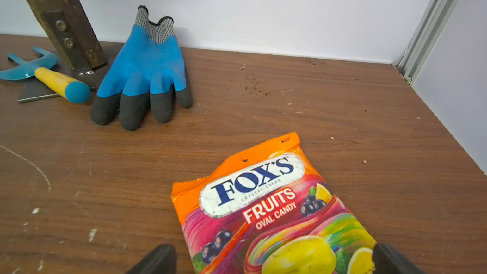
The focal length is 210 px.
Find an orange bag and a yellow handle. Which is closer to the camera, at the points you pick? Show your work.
Orange bag: pixel (280, 245), depth ≈ 15.3 cm
Yellow handle: pixel (73, 90), depth ≈ 25.9 cm
Compare the depths: 15.3 < 25.9
Closer: orange bag
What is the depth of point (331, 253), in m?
0.153
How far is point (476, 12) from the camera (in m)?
0.340
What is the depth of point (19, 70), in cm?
30.6
